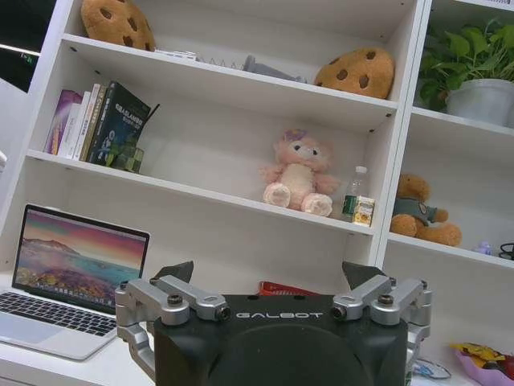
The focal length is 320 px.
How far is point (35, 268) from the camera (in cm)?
71.9
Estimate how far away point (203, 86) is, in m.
0.979
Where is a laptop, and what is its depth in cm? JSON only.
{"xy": [68, 277], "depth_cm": 71.6}
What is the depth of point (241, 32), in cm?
111.8
